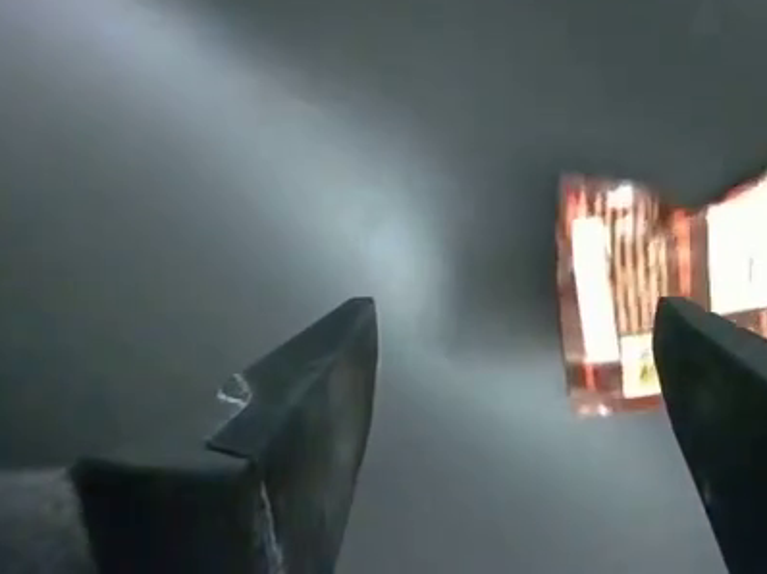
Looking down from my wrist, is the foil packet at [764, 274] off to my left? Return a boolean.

false

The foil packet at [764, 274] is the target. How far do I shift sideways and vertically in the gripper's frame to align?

right by 7.7 centimeters, down by 2.3 centimeters

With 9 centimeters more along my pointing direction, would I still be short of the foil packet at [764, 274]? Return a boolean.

false

